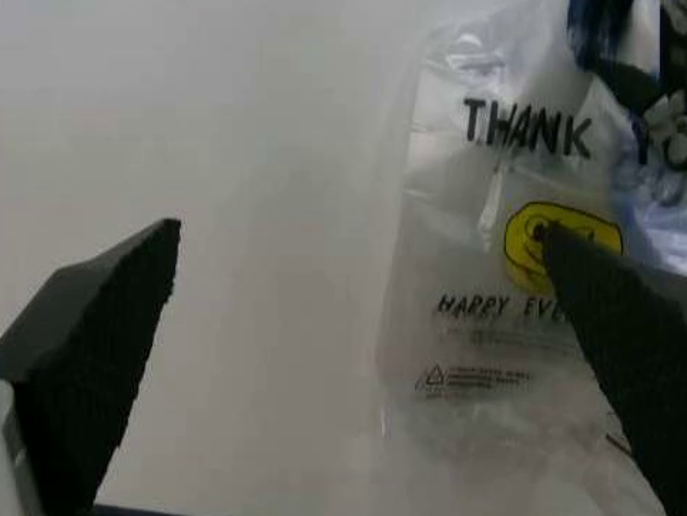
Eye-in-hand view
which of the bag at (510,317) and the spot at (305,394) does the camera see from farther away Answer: the spot at (305,394)
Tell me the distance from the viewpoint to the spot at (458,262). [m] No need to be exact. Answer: 0.41 m
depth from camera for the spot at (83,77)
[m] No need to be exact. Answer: 0.42 m
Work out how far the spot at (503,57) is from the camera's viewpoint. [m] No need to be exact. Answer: 0.41 m
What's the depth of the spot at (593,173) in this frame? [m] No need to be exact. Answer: 0.41 m
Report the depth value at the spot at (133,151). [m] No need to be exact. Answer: 0.44 m
